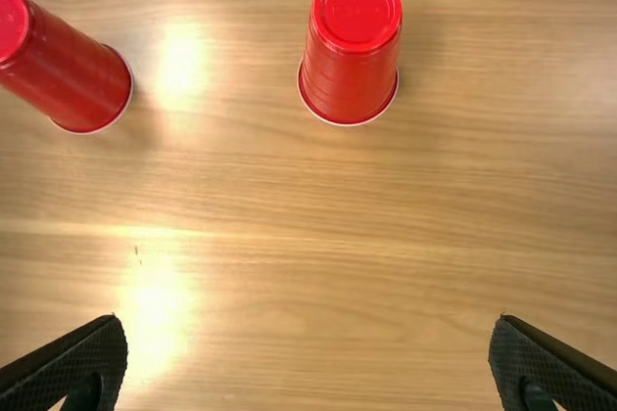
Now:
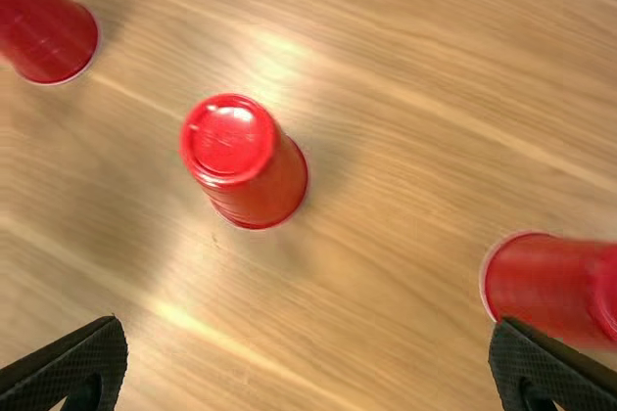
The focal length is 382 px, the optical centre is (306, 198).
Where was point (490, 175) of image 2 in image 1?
[278, 6]
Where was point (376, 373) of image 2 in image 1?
[241, 200]
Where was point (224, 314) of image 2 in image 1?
[101, 208]
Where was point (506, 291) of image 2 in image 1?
[307, 82]
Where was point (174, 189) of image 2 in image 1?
[21, 126]
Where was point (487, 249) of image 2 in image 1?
[296, 65]
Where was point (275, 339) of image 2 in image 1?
[150, 209]
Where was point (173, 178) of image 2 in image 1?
[17, 118]
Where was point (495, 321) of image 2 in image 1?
[322, 119]
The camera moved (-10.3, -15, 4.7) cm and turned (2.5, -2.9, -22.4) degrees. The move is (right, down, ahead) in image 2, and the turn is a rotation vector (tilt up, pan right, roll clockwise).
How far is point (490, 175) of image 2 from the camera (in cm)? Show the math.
In image 1: (278, 6)
Lens distortion: small
Without the rotation = (278, 6) rotated by (-2.5, 2.9, 22.4) degrees = (368, 33)
Disparity in y = 33 - 175 = -142 px
Pixels from centre = 33 - 198 = -165 px
Depth = (focal length * move down - pixels from centre * move ahead) / disparity = (382 * (-15) - (-165) * 4.7) / (-142) = (-5730 - (-775.5)) / (-142) = -4954.5 / (-142) = 34.9 cm
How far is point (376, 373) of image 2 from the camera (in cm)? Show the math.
In image 1: (241, 200)
Lens distortion: small
Without the rotation = (241, 200) rotated by (-2.5, 2.9, 22.4) degrees = (261, 195)
Disparity in y = 195 - 373 = -178 px
Pixels from centre = 195 - 198 = -3 px
Depth = (focal length * move down - pixels from centre * move ahead) / disparity = (382 * (-15) - (-3) * 4.7) / (-178) = (-5730 - (-14.1)) / (-178) = -5715.9 / (-178) = 32.1 cm
